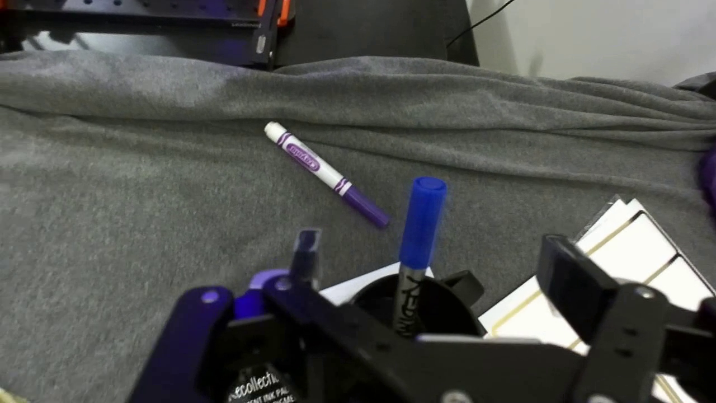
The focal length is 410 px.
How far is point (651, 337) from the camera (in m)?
0.090
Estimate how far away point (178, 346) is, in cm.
8.9
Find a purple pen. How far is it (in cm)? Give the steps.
Location: (328, 175)
Endpoints: (267, 125), (387, 223)
Size in the image = √((387 − 267)² + (223 − 125)²) = 155 px
Real size ≈ 13.7 cm
Depth = focal length × real size ÷ size in the image = 410 × 13.7 ÷ 155 = 36.2 cm
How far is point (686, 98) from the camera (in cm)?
43.4
